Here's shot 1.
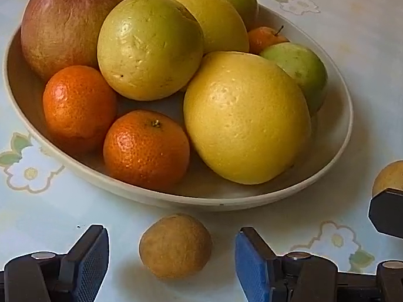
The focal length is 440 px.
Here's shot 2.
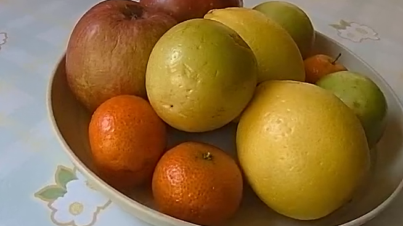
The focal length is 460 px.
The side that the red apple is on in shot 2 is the left.
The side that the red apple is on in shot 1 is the left.
